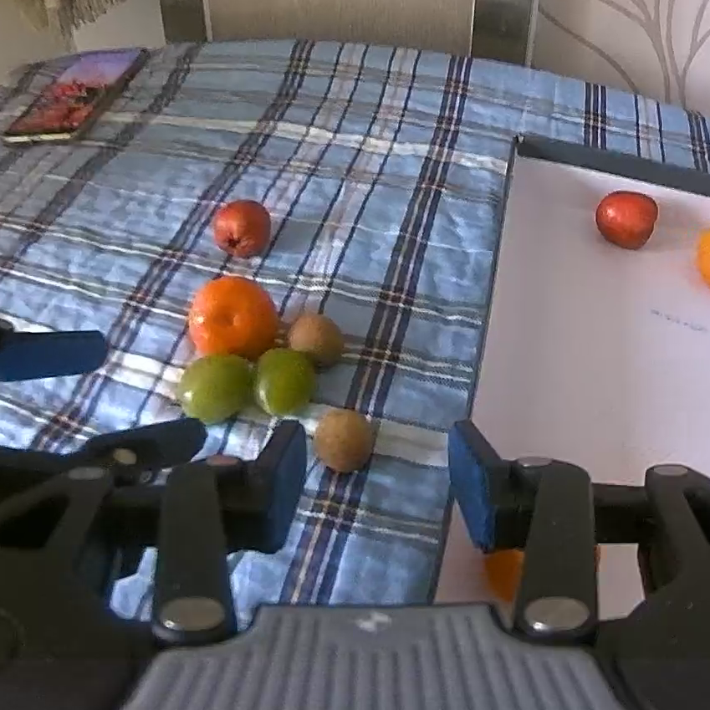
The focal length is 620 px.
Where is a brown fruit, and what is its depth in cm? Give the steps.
Position in the image: (345, 439)
Endpoints: (334, 470), (353, 411)
Size in pixels = sqrt((353 - 334)**2 + (470 - 411)**2) = 62 px
Real size ~ 2.4 cm
Distance from the camera = focal length * real size / size in pixels = 620 * 2.4 / 62 = 24.0 cm
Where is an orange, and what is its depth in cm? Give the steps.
Position in the image: (233, 318)
Endpoints: (189, 312), (279, 321)
Size in pixels = sqrt((279 - 189)**2 + (321 - 312)**2) = 90 px
Real size ~ 4.0 cm
Distance from the camera = focal length * real size / size in pixels = 620 * 4.0 / 90 = 27.6 cm
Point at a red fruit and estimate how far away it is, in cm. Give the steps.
Position in the image: (242, 227)
Endpoints: (213, 228), (270, 228)
Size in pixels = 270 - 213 = 57 px
Real size ~ 3.0 cm
Distance from the camera = focal length * real size / size in pixels = 620 * 3.0 / 57 = 32.6 cm
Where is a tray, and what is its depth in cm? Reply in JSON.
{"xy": [615, 363], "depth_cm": 27.4}
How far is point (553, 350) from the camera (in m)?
0.278
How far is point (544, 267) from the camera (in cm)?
32.0
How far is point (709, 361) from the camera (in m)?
0.273
